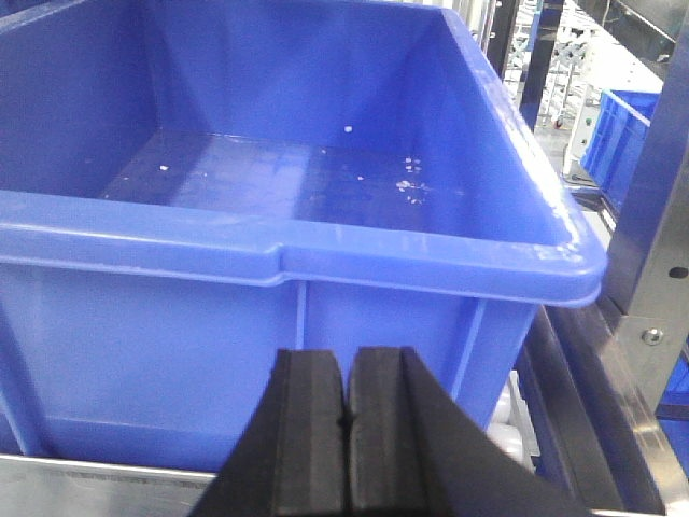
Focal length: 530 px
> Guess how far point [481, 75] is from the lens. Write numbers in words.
thirty-six centimetres
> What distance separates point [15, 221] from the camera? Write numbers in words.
eighteen centimetres
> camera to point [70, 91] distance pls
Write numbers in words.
forty-four centimetres
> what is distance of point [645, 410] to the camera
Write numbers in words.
thirty-two centimetres
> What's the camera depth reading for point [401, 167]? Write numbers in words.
sixty centimetres
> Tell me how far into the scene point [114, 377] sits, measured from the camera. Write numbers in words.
twenty-four centimetres
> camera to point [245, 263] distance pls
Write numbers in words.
eighteen centimetres
